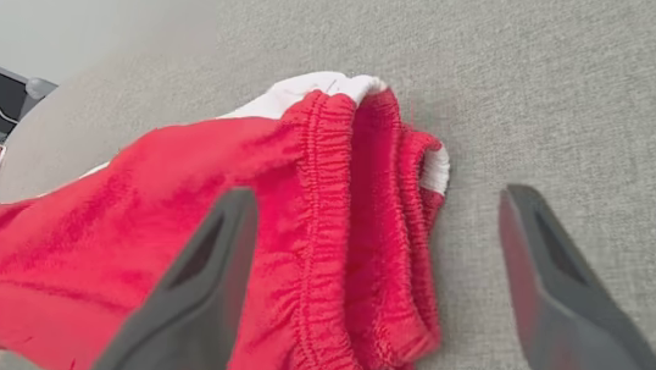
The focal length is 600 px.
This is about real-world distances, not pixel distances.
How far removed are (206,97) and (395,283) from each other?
221 mm

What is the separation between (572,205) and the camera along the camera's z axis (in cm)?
19.8

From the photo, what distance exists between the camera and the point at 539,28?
229mm

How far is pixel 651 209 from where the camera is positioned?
18.0 cm

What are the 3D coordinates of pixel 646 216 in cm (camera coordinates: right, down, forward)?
(9.8, 1.0, 18.1)

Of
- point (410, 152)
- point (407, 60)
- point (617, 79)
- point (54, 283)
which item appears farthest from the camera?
point (54, 283)

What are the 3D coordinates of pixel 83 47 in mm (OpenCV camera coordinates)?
(-403, -228, 999)

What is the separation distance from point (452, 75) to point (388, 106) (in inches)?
1.57

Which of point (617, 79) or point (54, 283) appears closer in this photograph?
point (617, 79)

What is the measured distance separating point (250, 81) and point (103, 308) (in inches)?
5.71

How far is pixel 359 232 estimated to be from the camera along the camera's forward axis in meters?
0.225

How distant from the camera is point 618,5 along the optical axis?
209 mm

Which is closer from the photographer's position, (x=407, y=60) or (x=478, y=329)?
(x=478, y=329)

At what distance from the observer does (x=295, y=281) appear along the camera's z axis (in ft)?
0.718

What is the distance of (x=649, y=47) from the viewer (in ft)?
0.644

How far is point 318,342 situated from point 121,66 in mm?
409

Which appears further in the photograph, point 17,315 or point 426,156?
point 17,315

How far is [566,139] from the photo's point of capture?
0.678 feet

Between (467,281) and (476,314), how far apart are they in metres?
0.012

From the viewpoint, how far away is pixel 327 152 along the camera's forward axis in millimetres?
225

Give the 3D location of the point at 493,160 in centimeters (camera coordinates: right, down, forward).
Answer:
(6.2, -0.9, 22.3)

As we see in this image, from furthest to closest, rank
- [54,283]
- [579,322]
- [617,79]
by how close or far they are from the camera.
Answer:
[54,283]
[617,79]
[579,322]

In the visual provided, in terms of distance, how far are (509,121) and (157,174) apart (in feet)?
0.519
